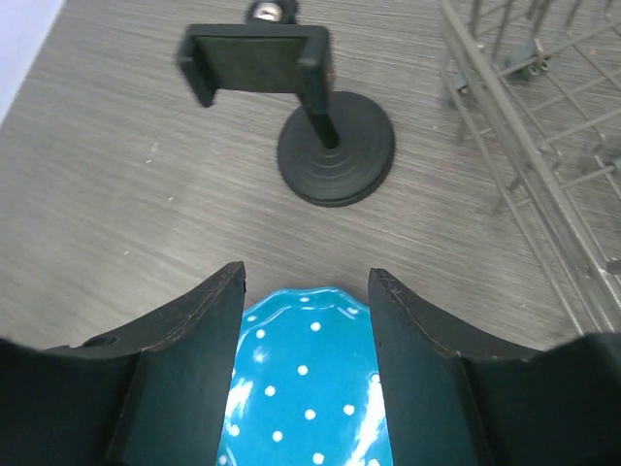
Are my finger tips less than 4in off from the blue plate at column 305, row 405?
no
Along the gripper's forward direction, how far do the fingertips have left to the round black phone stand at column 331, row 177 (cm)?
about 17.3cm
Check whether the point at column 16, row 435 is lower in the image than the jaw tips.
yes
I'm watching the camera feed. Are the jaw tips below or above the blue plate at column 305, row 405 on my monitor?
above
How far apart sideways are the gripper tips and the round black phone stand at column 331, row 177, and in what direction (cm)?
right: 1.9cm
